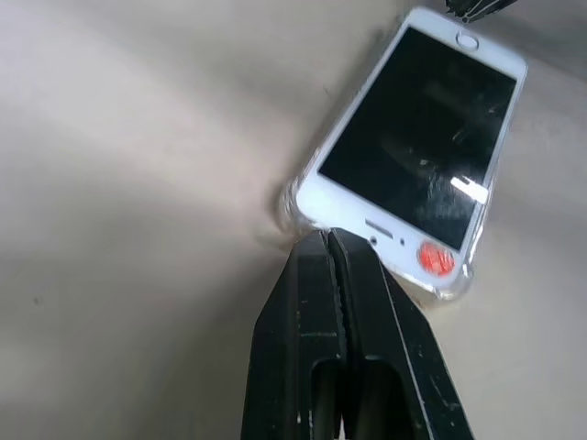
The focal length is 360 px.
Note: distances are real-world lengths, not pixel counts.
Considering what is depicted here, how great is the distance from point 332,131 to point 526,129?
0.091 meters

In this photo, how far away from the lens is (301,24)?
156mm

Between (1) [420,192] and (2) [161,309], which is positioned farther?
(1) [420,192]

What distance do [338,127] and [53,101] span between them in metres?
0.092

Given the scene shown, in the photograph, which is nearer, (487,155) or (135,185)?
(135,185)

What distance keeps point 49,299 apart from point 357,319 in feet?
0.248

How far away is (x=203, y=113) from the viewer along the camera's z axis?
12.2cm

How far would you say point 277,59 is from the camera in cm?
14.3

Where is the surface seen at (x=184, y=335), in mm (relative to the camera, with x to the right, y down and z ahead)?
(-26, 27, 87)

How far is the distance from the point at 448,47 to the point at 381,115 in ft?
0.185

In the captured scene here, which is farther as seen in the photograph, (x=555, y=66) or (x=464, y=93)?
(x=555, y=66)

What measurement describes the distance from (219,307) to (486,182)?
0.099 m

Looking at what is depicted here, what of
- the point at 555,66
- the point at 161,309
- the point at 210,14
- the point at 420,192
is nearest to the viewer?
the point at 161,309

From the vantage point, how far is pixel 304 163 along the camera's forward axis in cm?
12.1

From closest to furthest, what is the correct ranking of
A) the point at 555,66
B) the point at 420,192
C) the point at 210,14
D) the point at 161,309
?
1. the point at 161,309
2. the point at 420,192
3. the point at 210,14
4. the point at 555,66

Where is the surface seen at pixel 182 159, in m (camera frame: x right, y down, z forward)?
(-0.034, -0.019, 0.112)

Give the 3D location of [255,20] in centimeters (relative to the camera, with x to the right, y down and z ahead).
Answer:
(-1.6, -8.5, 15.1)

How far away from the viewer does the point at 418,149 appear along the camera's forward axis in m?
0.126

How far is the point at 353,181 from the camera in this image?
11.6cm

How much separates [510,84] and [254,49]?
0.108 m

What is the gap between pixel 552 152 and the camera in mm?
150

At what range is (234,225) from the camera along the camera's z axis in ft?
0.345

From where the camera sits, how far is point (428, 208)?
0.382 ft
